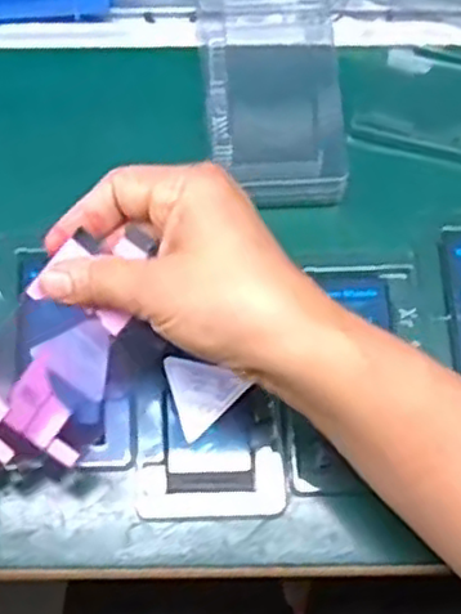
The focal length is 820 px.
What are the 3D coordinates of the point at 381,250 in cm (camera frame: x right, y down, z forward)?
(8.1, -2.9, 45.2)

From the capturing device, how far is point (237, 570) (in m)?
0.392

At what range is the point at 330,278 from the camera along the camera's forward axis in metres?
0.447

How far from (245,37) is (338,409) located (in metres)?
0.254

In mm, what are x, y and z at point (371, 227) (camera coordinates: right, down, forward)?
(77, -42, 460)

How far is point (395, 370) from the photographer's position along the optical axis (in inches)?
12.75

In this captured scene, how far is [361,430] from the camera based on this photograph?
0.329m

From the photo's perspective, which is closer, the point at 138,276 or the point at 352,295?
the point at 138,276

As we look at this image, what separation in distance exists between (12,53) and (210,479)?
0.275 m

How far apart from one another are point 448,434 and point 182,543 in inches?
5.73

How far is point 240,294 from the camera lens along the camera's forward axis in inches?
12.63

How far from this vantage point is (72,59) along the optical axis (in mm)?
490

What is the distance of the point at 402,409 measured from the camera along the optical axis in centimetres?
32.3

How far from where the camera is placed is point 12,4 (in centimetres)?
47.8

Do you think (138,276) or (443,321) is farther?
(443,321)

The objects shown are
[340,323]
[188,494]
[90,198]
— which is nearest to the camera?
[340,323]

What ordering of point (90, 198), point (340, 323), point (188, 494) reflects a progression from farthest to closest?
point (188, 494) → point (90, 198) → point (340, 323)

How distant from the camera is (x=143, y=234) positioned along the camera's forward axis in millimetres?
368

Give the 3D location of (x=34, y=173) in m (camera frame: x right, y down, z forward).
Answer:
(-0.109, -0.073, 0.459)

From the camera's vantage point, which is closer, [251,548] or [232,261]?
[232,261]

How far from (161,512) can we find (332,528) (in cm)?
8.5

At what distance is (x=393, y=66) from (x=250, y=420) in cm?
22.4

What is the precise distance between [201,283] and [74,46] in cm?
23.4
